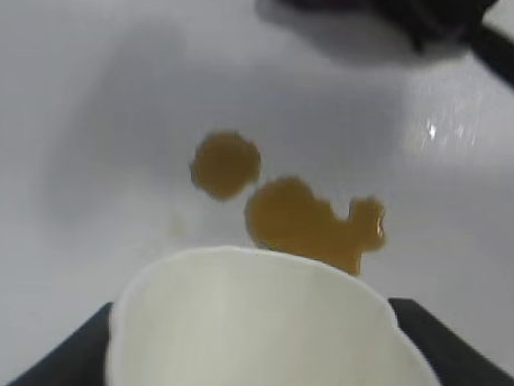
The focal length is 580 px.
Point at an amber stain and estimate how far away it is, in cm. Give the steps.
Location: (288, 220)
Edges: (248, 201), (383, 242)
Apparent span = sqrt((383 - 248)^2 + (242 - 201)^2) = 141 px
True span ≈ 5.5 cm
Depth = focal length * true span / apparent span = 580 * 5.5 / 141 = 22.6 cm
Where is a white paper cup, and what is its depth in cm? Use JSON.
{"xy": [247, 318], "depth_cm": 13.9}
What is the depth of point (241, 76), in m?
0.25
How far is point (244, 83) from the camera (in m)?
0.24
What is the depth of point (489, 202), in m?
0.23
